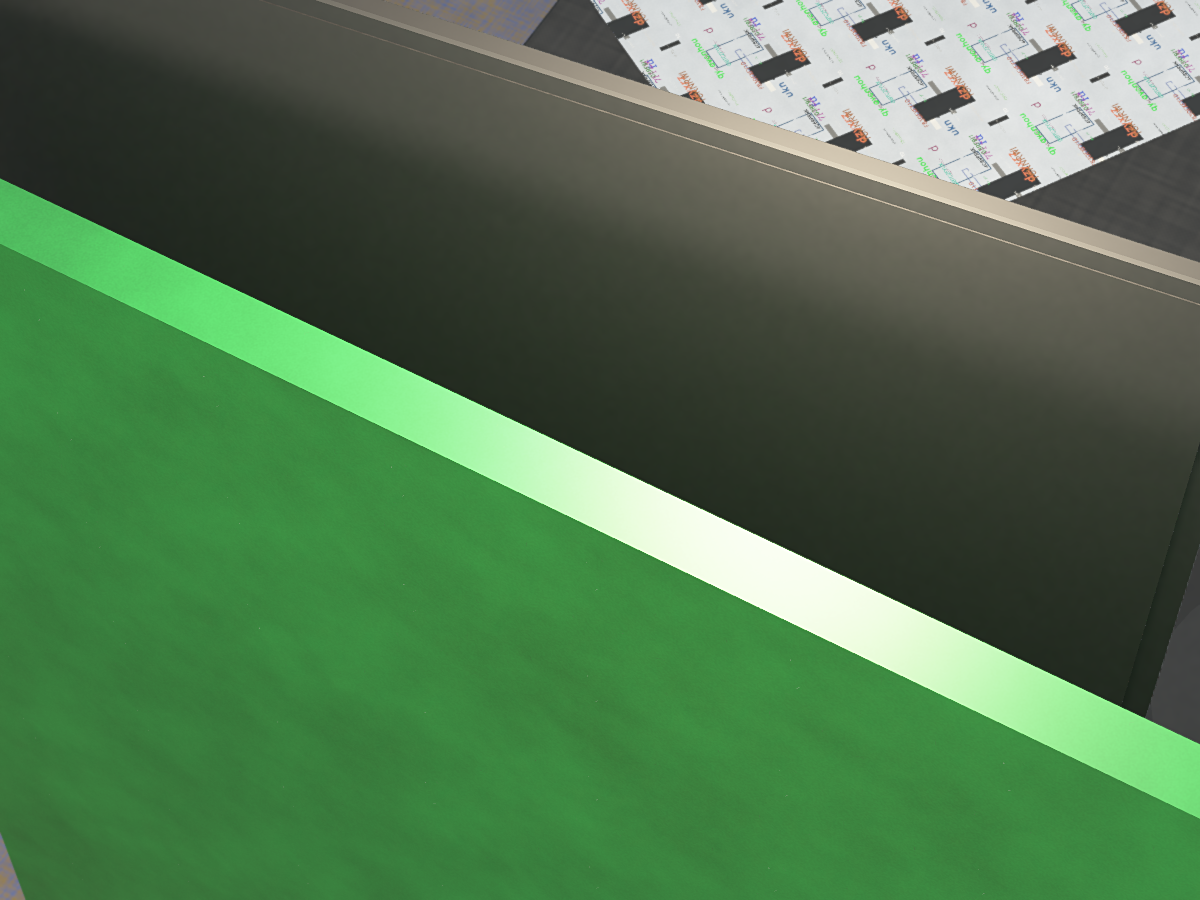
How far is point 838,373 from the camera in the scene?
94.2 cm

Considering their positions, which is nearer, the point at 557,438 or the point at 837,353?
the point at 837,353

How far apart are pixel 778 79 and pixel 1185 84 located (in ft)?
0.637

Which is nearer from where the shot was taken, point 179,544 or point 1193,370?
point 1193,370

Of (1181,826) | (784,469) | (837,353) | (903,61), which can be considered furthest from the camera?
(903,61)

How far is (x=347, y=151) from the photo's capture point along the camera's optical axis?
0.956 metres

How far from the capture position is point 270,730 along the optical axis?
1.041 m

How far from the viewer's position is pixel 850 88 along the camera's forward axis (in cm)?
140.7

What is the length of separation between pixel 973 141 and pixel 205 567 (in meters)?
0.553

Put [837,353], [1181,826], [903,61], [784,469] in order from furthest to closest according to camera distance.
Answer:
[903,61], [784,469], [837,353], [1181,826]

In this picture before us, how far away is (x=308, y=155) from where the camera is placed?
3.170 ft

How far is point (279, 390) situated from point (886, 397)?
20.8 centimetres

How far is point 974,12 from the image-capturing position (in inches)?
56.44

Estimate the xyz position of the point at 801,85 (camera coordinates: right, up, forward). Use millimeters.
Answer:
(96, 174, 1408)

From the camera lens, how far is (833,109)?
1.399 meters

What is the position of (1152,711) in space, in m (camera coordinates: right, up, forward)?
(0.227, -0.107, 1.213)

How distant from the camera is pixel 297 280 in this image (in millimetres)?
1029

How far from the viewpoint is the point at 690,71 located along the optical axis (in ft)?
4.635

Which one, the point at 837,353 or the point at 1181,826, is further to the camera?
the point at 837,353

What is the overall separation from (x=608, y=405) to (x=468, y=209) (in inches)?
3.80

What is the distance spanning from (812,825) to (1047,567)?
15.3 cm

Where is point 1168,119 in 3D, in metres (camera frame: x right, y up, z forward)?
(0.269, 0.156, 1.396)

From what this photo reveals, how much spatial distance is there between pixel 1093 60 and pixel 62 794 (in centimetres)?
60.0
